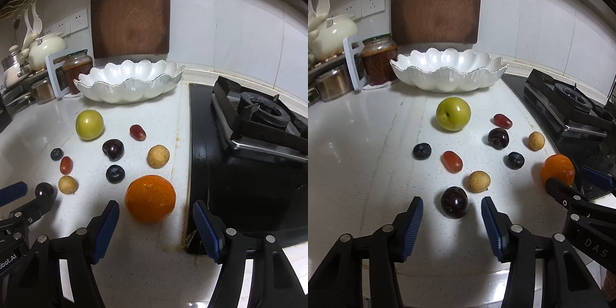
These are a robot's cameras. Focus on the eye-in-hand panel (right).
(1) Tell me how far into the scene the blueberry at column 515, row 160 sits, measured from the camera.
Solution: 17.3 cm.
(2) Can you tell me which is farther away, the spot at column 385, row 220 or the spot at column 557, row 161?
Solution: The spot at column 557, row 161.
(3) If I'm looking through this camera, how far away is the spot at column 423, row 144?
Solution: 17.8 cm.
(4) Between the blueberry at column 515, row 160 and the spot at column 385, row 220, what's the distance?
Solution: 15.8 cm.
